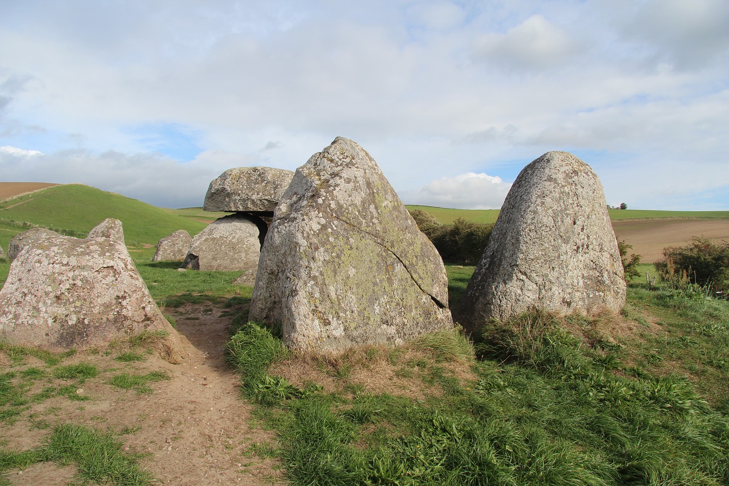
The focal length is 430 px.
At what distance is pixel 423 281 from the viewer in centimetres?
713

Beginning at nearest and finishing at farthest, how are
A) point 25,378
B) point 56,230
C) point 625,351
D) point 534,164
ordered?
point 25,378 < point 625,351 < point 534,164 < point 56,230

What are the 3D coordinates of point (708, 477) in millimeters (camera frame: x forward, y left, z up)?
(4129, -3319, -2260)

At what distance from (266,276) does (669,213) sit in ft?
226

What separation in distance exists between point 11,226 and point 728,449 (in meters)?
40.7

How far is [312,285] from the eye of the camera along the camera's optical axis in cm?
616

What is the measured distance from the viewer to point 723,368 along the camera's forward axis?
648 centimetres

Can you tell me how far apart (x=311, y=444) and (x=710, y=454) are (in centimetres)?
418

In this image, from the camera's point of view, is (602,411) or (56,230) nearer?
(602,411)

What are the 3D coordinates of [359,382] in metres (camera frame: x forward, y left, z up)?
(5.67, 0.07, -1.84)

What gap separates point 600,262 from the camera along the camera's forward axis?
788 cm

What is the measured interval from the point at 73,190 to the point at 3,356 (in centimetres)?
5353

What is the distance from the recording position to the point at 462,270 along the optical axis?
16.6 metres

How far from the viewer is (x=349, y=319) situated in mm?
6266

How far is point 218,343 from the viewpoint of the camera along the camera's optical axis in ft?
25.0

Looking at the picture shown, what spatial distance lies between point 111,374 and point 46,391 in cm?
70

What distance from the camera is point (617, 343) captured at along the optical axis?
22.9 ft

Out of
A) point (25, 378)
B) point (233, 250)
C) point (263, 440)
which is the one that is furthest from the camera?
point (233, 250)

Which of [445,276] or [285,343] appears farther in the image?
[445,276]

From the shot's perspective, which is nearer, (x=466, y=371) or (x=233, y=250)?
(x=466, y=371)

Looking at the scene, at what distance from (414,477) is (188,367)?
13.1 feet

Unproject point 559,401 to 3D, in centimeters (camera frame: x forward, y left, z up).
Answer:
(543, -248, -201)

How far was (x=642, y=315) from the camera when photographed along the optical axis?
8.38 meters
